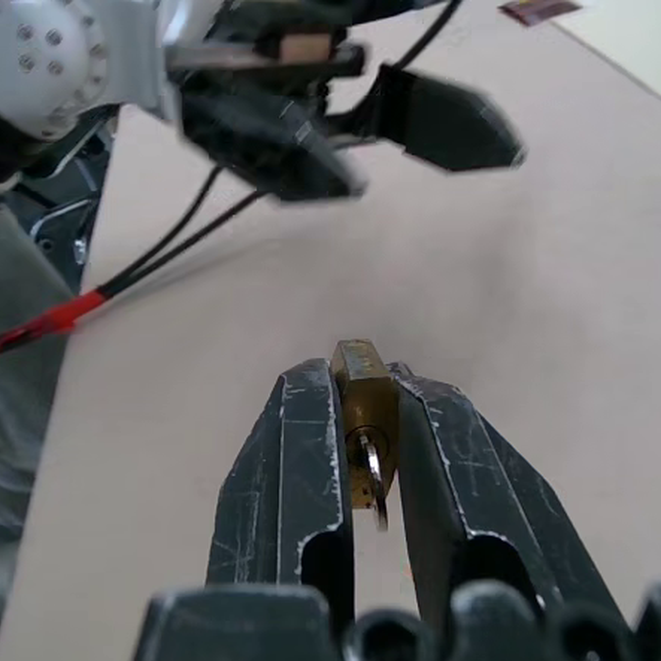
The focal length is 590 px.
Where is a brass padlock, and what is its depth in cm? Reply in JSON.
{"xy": [361, 391], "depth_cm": 9.0}
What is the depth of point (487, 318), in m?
0.27
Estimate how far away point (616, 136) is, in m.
0.35
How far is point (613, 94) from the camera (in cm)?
38.8
